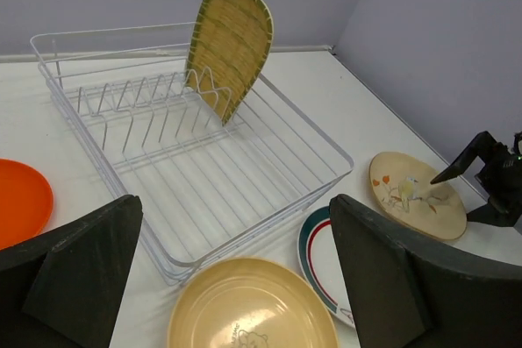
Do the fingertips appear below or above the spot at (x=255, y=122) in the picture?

below

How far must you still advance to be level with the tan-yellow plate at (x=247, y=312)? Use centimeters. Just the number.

4

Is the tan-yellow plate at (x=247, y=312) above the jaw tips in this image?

no

